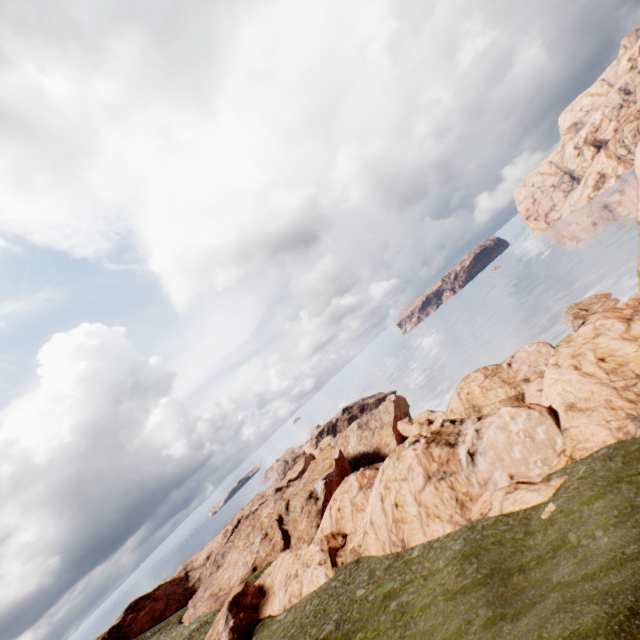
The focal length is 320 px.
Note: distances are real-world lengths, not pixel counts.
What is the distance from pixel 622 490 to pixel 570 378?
10772 millimetres

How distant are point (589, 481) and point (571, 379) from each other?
27.5 ft

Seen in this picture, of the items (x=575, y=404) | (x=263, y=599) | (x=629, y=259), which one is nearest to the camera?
(x=575, y=404)

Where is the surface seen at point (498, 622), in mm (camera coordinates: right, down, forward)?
(5944, 10073, 10656)

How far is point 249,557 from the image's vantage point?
54.5 m

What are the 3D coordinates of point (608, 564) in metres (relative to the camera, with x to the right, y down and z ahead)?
(8.48, 7.19, 9.41)

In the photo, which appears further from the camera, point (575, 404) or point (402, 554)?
point (402, 554)

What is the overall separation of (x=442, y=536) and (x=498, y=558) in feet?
26.3

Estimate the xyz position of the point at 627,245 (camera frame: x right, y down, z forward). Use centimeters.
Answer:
(7069, -1713, 7356)

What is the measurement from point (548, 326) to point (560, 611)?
7555 centimetres

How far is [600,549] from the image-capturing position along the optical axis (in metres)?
10.9

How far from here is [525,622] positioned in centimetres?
944

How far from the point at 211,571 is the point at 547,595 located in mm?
75374

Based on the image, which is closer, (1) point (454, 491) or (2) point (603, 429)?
(2) point (603, 429)

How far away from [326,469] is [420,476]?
1699 inches

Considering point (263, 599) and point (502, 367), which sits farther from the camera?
point (502, 367)

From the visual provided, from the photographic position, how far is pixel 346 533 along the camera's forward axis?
3544 cm

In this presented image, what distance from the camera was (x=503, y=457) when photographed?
75.1 ft

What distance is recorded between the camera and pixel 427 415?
69.9 metres

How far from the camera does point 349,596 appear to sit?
72.9ft

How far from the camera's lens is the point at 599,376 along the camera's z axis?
828 inches

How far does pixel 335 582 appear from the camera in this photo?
26188 mm

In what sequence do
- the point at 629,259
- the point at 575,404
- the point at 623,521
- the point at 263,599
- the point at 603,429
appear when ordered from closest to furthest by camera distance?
the point at 623,521 < the point at 603,429 < the point at 575,404 < the point at 263,599 < the point at 629,259
